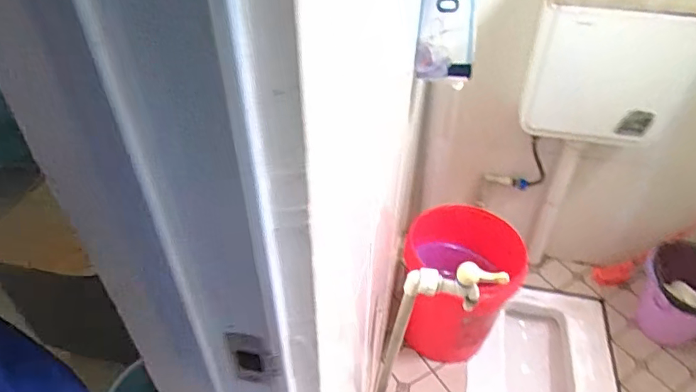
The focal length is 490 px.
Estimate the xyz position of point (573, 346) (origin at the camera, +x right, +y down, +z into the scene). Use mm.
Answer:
(676, 450, 1434)

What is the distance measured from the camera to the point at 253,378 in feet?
1.16

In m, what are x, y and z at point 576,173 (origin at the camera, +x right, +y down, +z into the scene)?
(0.667, -0.064, 1.414)

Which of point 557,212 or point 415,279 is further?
point 557,212

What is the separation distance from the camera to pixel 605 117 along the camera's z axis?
116.2 cm

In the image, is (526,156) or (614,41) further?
(526,156)

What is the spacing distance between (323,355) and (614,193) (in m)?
1.05

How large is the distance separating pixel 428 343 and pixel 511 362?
354 mm

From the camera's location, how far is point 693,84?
1069 millimetres

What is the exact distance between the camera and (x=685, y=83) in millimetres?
1072

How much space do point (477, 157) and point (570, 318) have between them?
1.913ft

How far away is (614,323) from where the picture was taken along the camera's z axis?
4.781 feet

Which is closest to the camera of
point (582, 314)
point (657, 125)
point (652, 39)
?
point (652, 39)

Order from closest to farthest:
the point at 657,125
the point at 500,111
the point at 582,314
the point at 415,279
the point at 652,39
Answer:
the point at 415,279
the point at 652,39
the point at 657,125
the point at 500,111
the point at 582,314

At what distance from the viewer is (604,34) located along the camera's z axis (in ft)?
3.39

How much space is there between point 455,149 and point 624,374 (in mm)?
801

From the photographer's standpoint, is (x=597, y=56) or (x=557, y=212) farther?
(x=557, y=212)

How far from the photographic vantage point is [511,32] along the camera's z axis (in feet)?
3.78

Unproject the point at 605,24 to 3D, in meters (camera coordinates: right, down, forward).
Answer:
(0.533, -0.353, 1.016)

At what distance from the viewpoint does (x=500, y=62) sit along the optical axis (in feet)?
4.05

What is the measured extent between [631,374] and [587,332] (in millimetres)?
159

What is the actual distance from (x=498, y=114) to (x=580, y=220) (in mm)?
456

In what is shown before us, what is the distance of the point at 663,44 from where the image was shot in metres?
1.02
